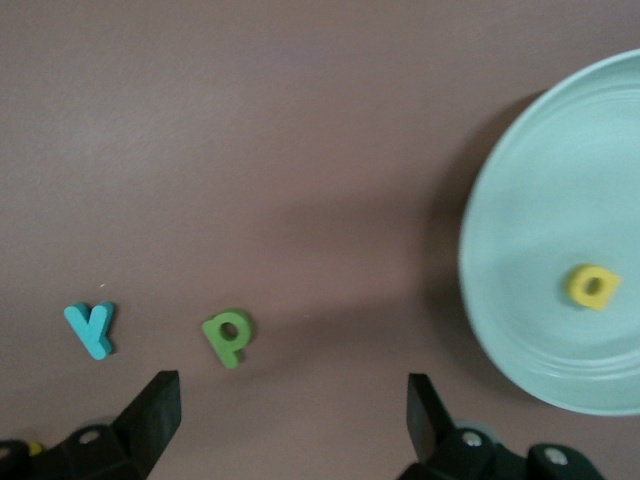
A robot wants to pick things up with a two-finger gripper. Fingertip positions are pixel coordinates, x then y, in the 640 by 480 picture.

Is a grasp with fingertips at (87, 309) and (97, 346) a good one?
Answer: No

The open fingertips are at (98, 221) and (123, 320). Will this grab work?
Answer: No

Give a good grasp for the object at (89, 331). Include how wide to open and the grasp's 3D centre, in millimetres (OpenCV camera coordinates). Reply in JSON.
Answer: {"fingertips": [[90, 289], [102, 365]], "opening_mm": 47, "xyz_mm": [-131, 50, 223]}

